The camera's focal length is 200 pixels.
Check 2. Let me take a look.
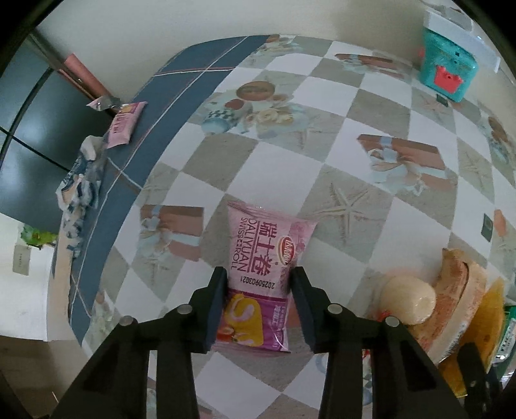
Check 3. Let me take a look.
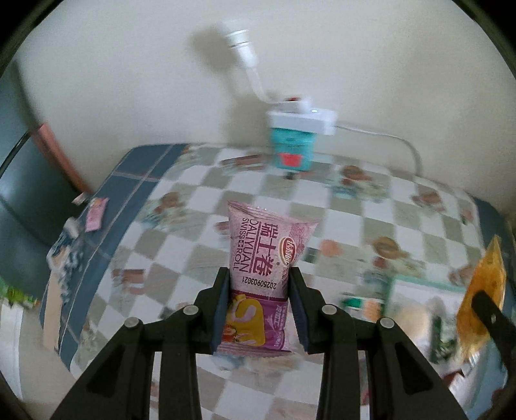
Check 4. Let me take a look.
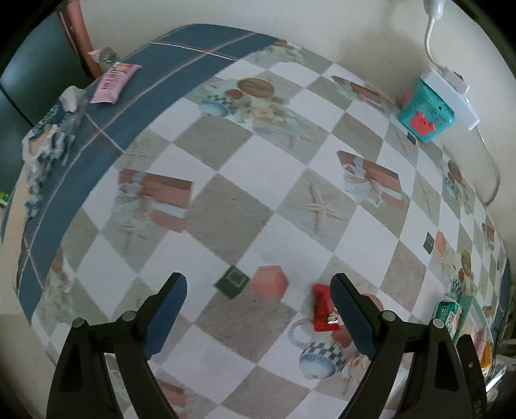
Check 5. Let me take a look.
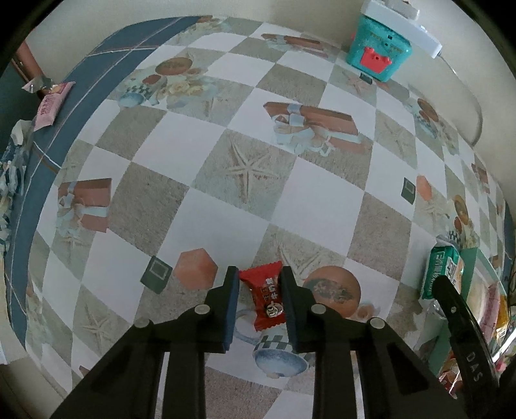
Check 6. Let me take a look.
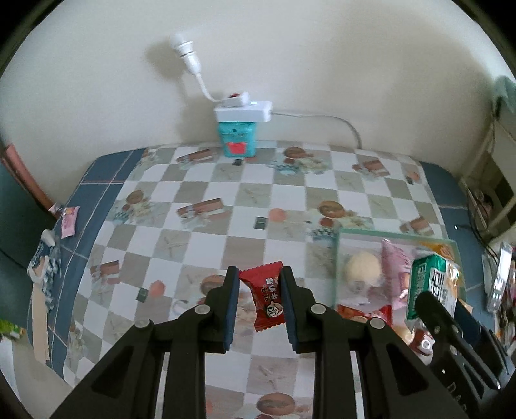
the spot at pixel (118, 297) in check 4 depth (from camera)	14 cm
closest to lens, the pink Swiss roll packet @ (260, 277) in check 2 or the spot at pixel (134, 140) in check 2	The pink Swiss roll packet @ (260, 277) in check 2
